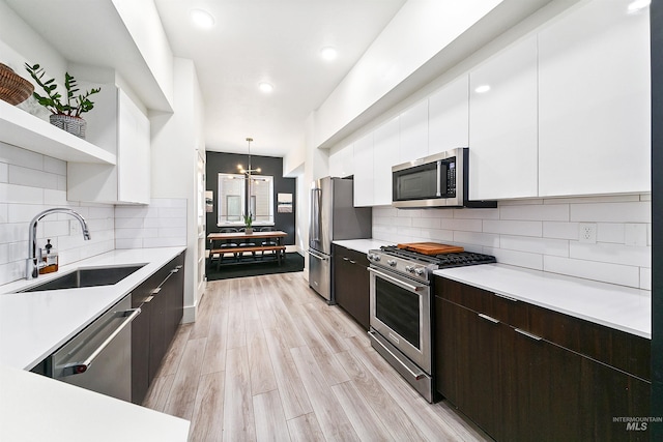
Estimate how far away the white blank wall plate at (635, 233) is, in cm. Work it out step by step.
Edge pixels: (623, 233), (647, 233)
True size ≈ 11.2 cm
Size in pixels = 647 − 623 = 24 px
Focal length ≈ 260 px
Depth = focal length × true size ÷ size in pixels = 260 × 11.2 ÷ 24 = 121.3 cm
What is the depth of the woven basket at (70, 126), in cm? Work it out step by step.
Edge pixels: (49, 116), (85, 133)
True size ≈ 24.3 cm
Size in pixels = √((85 − 49)² + (133 − 116)²) = 40 px
Depth = focal length × true size ÷ size in pixels = 260 × 24.3 ÷ 40 = 157.9 cm
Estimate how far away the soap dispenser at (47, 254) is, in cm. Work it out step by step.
Edge pixels: (48, 238), (48, 273)
True size ≈ 20.7 cm
Size in pixels = 273 − 238 = 35 px
Depth = focal length × true size ÷ size in pixels = 260 × 20.7 ÷ 35 = 153.8 cm
